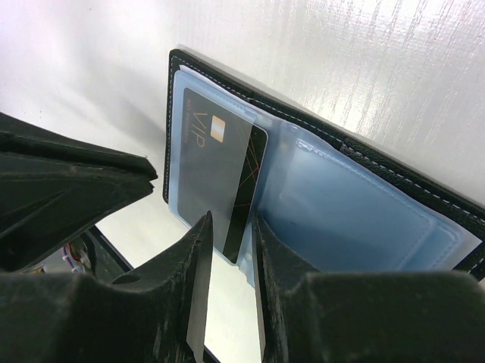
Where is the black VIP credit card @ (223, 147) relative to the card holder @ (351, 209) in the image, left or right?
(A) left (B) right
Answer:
(A)
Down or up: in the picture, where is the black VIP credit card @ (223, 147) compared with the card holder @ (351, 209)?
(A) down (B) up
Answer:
(B)
